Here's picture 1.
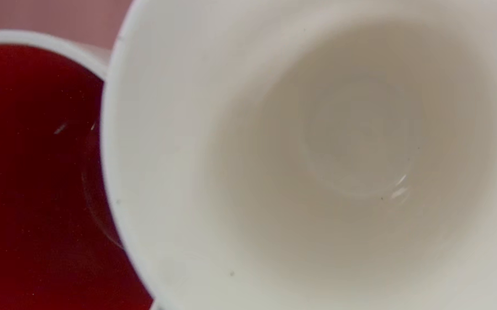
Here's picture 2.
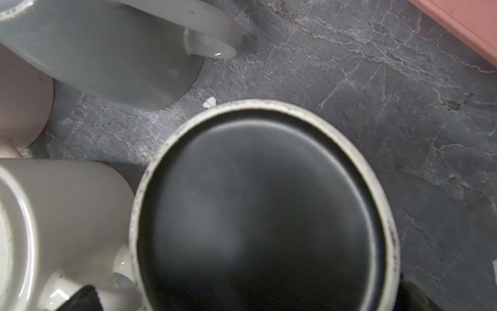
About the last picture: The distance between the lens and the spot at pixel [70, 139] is 9 in.
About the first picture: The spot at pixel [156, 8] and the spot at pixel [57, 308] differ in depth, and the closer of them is the spot at pixel [156, 8].
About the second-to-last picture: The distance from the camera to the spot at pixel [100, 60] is 4 in.
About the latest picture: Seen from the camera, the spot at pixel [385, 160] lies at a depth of 7 in.
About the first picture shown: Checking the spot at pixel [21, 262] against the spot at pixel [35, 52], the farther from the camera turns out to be the spot at pixel [21, 262].
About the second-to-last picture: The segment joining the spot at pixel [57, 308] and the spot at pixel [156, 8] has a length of 4 in.
